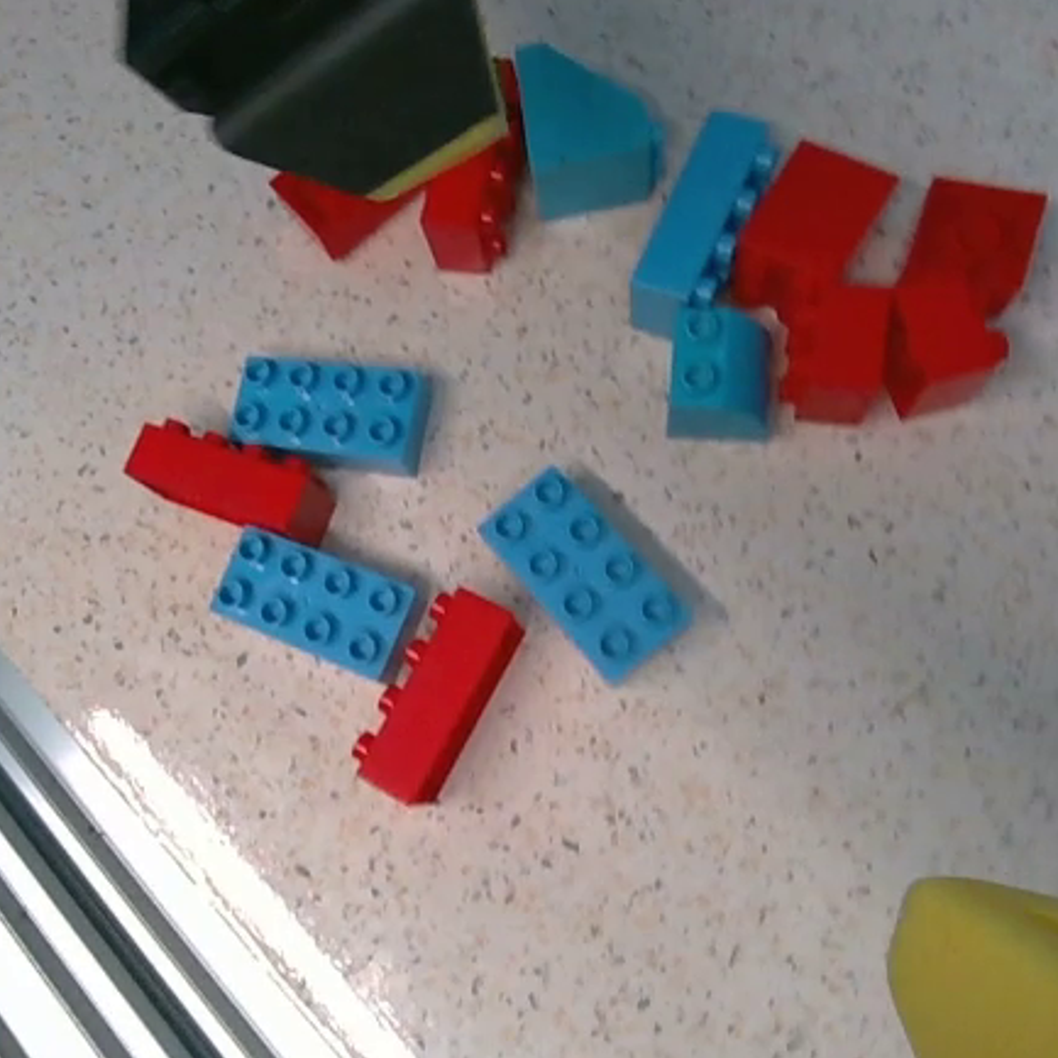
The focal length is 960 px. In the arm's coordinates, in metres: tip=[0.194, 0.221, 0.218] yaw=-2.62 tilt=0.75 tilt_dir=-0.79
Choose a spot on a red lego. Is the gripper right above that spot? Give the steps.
Red lego: at (433, 709)
Where the gripper would land: (569, 856)
Offset right in the image ≈ -0.035 m
Offset up in the image ≈ 0.042 m
Image right, in the arm's axes = (cos(yaw), sin(yaw)) = (cos(-2.62), sin(-2.62)) = (-0.867, -0.498)
Image up, in the arm's axes = (-sin(yaw), cos(yaw)) = (0.498, -0.867)
Move = offset right × image right + offset up × image up = -0.035 × (-0.867, -0.498) + 0.042 × (0.498, -0.867) = (0.051, -0.019) m
Target = tip + move = (0.194, 0.221) + (0.051, -0.019) = (0.245, 0.202) m
Length of the move = √(0.051² + (-0.019)²) = 0.054 m
Lined up (within 0.02 m)? 0.054 ≥ 0.02, so no
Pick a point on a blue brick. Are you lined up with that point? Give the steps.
Blue brick: at (553, 538)
Where the gripper would land: (569, 856)
Offset right in the image ≈ 0.000 m
Offset up in the image ≈ 0.093 m
Image right, in the arm's axes = (cos(yaw), sin(yaw)) = (cos(-2.62), sin(-2.62)) = (-0.867, -0.498)
Image up, in the arm's axes = (-sin(yaw), cos(yaw)) = (0.498, -0.867)
Move = offset right × image right + offset up × image up = 0.000 × (-0.867, -0.498) + 0.093 × (0.498, -0.867) = (0.046, -0.081) m
Target = tip + move = (0.194, 0.221) + (0.046, -0.081) = (0.240, 0.140) m
Length of the move = √(0.046² + (-0.081)²) = 0.093 m
Lined up (within 0.02 m)? 0.093 ≥ 0.02, so no
